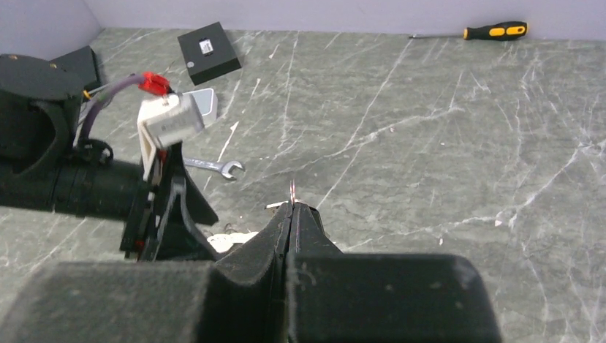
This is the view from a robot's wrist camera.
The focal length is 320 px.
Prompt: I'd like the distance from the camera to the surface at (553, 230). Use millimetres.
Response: approximately 368 millimetres

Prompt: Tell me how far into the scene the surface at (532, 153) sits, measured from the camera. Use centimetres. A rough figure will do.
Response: approximately 43 centimetres

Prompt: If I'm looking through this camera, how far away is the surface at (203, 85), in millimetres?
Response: approximately 625 millimetres

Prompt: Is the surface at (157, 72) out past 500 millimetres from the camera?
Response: yep

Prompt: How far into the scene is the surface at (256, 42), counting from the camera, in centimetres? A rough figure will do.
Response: approximately 69 centimetres

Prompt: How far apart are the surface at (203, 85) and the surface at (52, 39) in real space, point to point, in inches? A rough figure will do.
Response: approximately 17 inches

